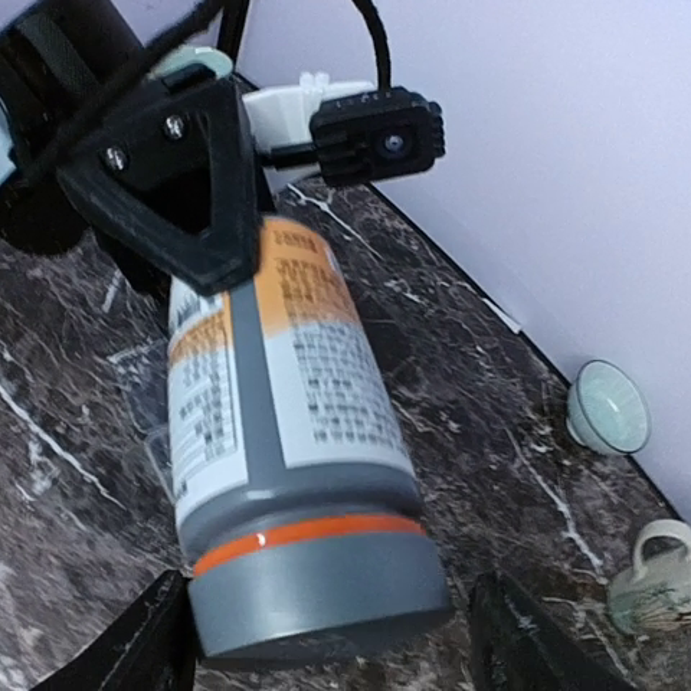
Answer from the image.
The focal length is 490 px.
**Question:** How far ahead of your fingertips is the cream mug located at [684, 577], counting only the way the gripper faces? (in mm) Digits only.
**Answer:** 141

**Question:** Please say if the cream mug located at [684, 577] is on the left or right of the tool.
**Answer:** right

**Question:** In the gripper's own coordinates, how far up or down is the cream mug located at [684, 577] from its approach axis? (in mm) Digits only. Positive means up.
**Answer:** -231

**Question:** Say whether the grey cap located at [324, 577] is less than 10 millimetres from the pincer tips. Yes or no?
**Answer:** no

